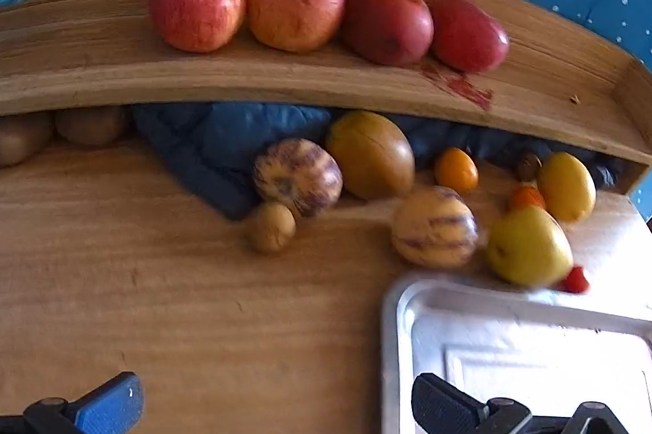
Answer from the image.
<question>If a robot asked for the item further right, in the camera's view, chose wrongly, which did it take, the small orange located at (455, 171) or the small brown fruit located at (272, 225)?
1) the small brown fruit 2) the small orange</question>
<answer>1</answer>
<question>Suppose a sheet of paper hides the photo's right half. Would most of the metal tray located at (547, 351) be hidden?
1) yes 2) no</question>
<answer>1</answer>
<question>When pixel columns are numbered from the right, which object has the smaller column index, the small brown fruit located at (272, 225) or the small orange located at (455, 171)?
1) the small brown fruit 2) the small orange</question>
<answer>2</answer>
